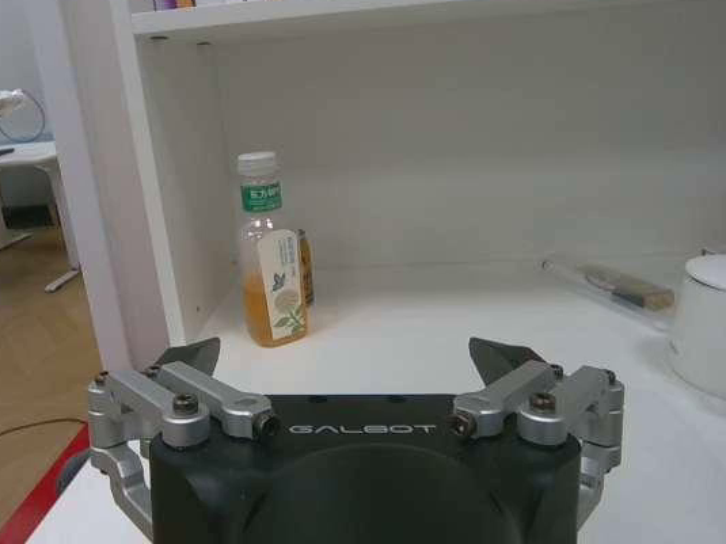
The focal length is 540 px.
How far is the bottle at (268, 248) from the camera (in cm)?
57.1
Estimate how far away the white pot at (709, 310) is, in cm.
44.9
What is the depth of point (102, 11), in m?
0.73
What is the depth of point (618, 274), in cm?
64.1
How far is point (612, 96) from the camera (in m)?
0.68
